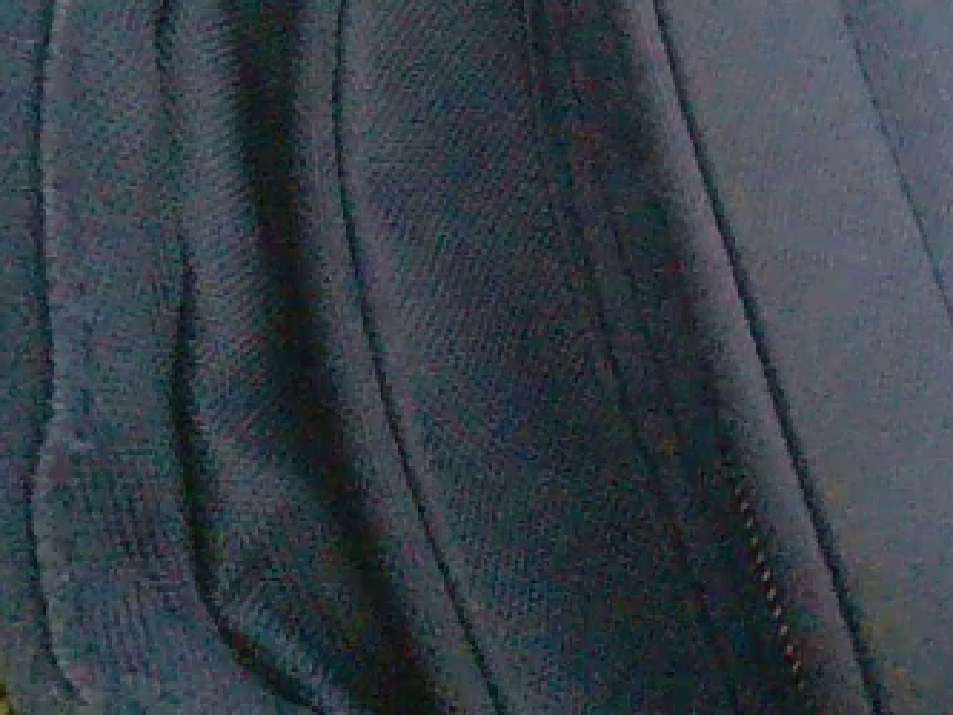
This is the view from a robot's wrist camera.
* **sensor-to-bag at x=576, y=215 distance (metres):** 0.129
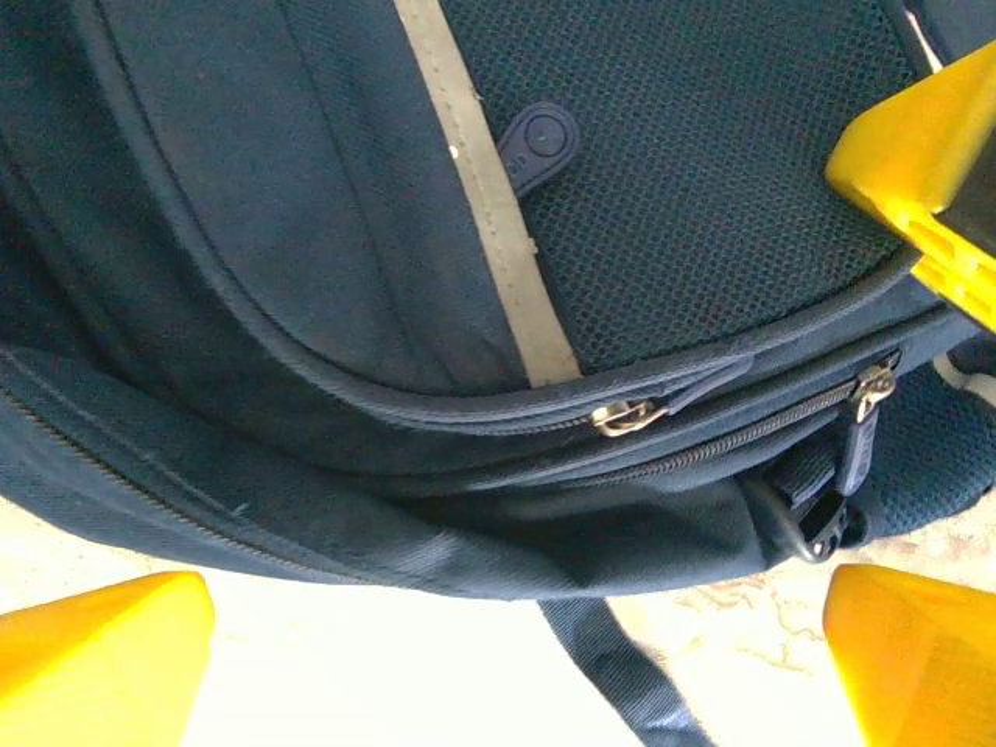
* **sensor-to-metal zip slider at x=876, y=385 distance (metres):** 0.157
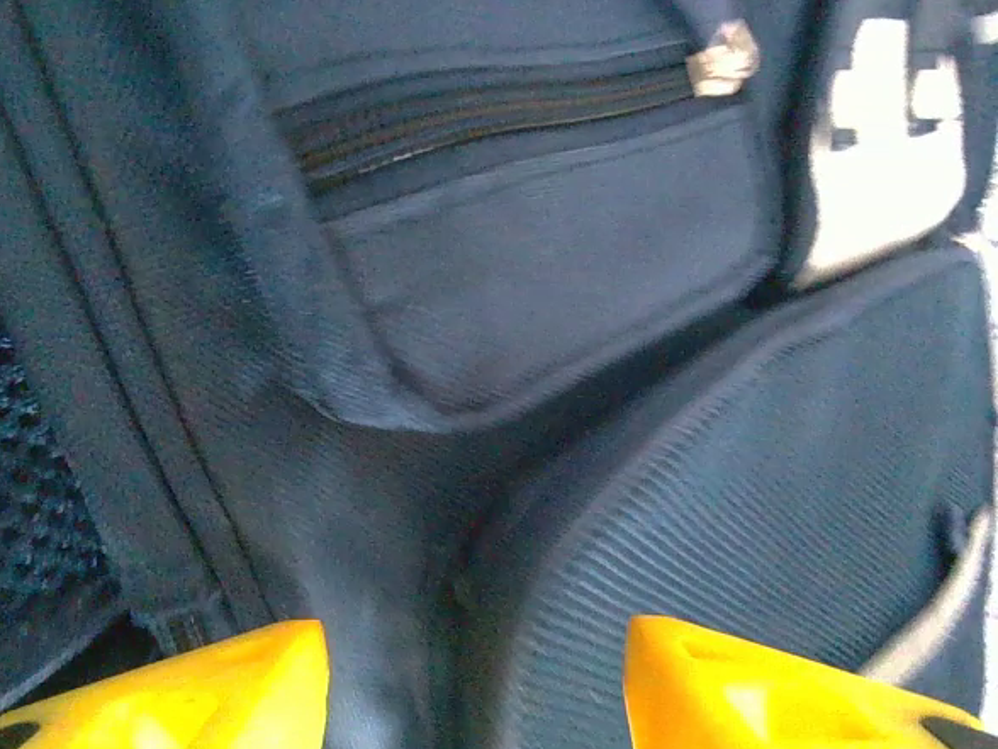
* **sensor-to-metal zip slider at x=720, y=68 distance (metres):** 0.127
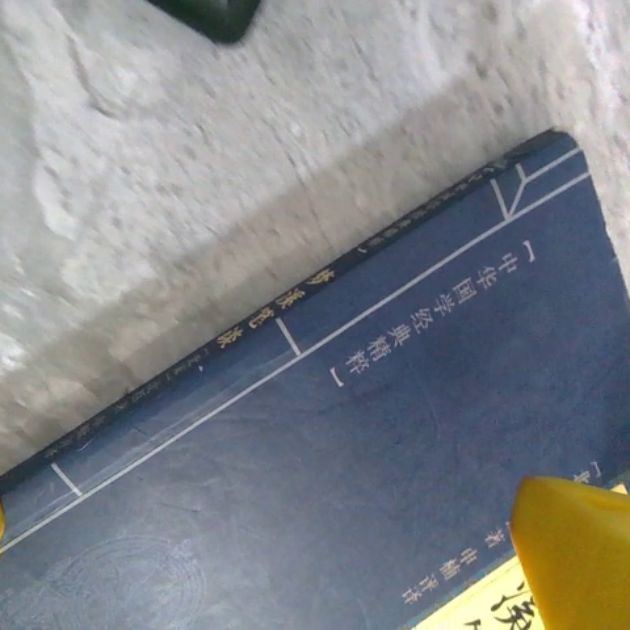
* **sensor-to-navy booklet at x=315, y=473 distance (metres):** 0.105
